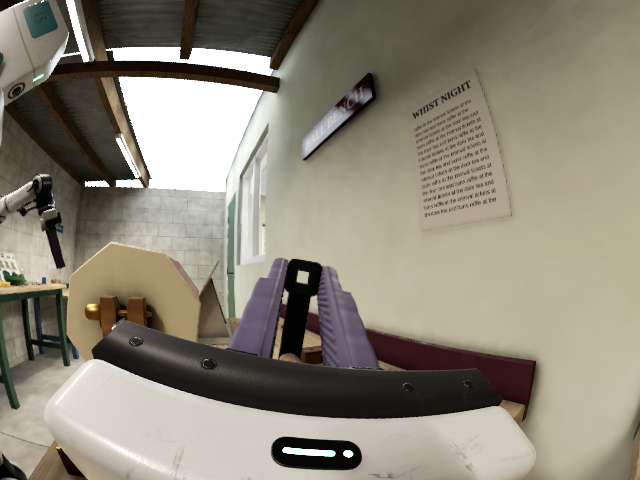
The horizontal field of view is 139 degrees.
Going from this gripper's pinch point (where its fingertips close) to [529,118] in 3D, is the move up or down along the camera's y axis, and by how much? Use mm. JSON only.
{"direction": "up", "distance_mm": 223}

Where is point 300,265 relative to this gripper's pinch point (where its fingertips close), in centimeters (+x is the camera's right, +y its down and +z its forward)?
(-0.1, -1.0, -1.0)

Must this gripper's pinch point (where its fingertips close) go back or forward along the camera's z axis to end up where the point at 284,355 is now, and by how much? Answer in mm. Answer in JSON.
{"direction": "back", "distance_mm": 20}

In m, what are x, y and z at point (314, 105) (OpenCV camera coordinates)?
(-0.024, -0.584, 1.042)

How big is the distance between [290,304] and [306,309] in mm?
13

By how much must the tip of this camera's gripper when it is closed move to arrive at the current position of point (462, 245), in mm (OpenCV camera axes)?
(273, -19, 226)

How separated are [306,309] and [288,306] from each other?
0.014 meters

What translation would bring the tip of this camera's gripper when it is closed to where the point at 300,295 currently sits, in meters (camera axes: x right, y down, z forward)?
(-0.002, 0.015, -0.003)

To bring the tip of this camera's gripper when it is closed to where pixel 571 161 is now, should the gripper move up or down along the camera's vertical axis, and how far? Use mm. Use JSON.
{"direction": "up", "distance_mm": 141}

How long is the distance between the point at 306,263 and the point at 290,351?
0.073m

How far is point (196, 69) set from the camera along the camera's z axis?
4.330 feet

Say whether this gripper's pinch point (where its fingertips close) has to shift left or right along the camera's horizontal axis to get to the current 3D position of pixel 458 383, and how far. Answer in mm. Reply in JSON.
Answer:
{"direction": "right", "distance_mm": 60}

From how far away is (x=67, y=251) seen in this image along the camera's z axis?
8.568ft

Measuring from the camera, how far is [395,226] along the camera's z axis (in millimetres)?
600

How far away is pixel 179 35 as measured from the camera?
1217 mm

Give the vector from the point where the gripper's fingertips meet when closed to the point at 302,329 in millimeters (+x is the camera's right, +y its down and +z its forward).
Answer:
(0, 42, -6)

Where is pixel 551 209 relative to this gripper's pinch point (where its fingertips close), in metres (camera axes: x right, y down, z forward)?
(0.352, -0.073, 0.073)

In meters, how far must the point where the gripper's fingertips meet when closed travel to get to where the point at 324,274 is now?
0.027

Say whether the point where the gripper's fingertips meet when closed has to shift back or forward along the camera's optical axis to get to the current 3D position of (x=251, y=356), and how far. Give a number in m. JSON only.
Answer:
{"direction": "back", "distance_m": 0.135}

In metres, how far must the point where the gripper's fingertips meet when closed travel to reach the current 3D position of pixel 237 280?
2.612
